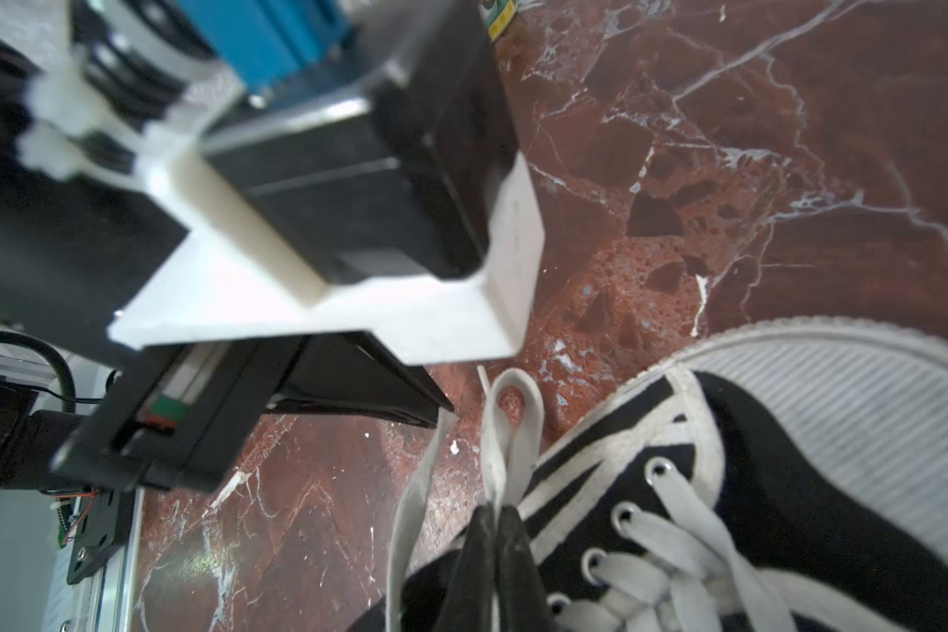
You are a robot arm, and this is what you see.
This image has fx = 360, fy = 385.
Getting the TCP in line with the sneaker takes 7.7 centimetres right and 0.9 centimetres up.
